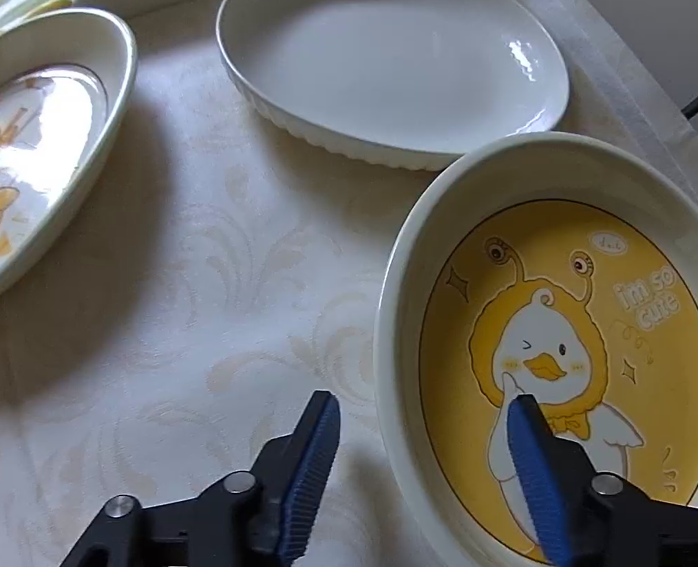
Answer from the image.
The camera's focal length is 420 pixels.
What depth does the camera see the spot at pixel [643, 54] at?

About 48.4 centimetres from the camera.

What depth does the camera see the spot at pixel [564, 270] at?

About 16.6 centimetres from the camera.

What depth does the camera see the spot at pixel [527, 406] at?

About 9.9 centimetres from the camera.

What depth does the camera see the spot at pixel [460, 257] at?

About 15.5 centimetres from the camera.

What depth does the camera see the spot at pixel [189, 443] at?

About 12.9 centimetres from the camera.

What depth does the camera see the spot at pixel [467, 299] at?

About 15.4 centimetres from the camera.

